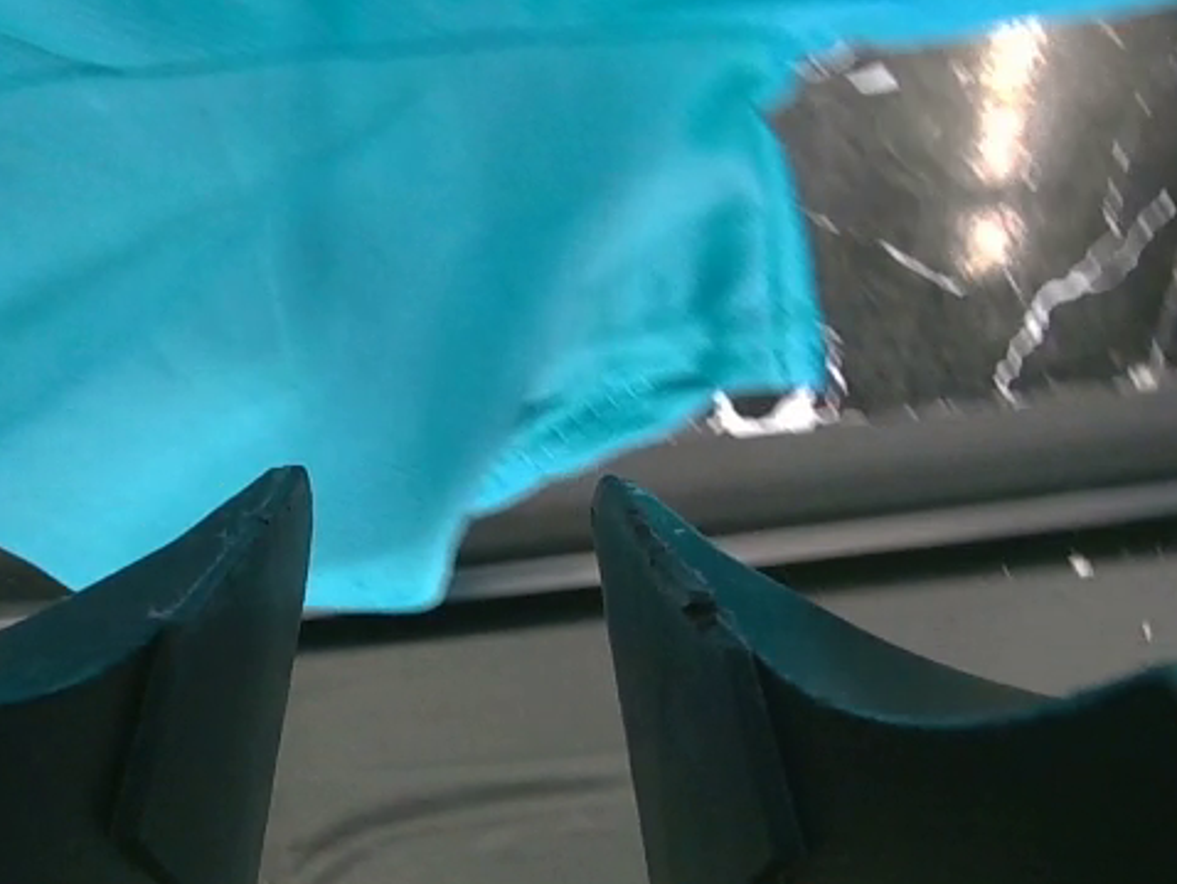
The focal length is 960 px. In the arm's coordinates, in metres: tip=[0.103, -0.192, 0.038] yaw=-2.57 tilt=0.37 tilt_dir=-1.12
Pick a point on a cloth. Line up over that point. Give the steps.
Cloth: pixel (183, 134)
Going straight down, the gripper lands at: (447, 418)
Error right in the image ≈ -0.041 m
Error up in the image ≈ 0.050 m
Image right, in the arm's axes = (cos(yaw), sin(yaw)) = (cos(-2.57), sin(-2.57)) = (-0.841, -0.541)
Image up, in the arm's axes = (-sin(yaw), cos(yaw)) = (0.541, -0.841)
Move = error right · image right + error up · image up = -0.041 · (-0.841, -0.541) + 0.050 · (0.541, -0.841) = (0.062, -0.020) m
Target = tip + move = (0.103, -0.192) + (0.062, -0.020) = (0.165, -0.212) m
Length of the move = √(0.062² + (-0.020)²) = 0.065 m
Lined up before moving (within 0.02 m)? 0.065 ≥ 0.02, so no
